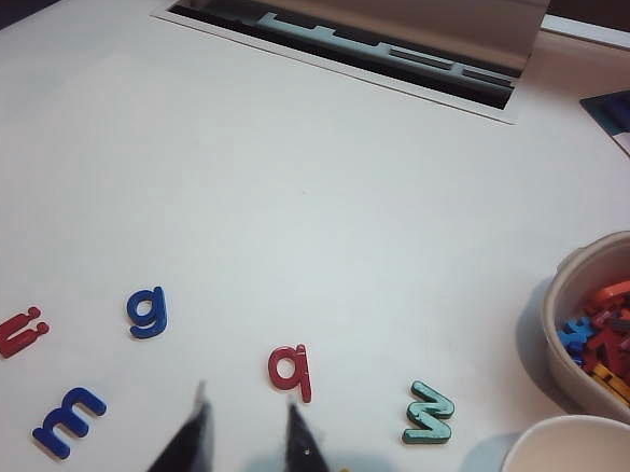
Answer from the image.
(1) how far do I still have to push forward to be even with the bowl at (583, 277)
[A] 4.1 inches [B] 9.7 inches [C] 6.3 inches
Solution: C
(2) The bowl at (583, 277) is on the left or the right of the end effector?
[A] left [B] right
Solution: B
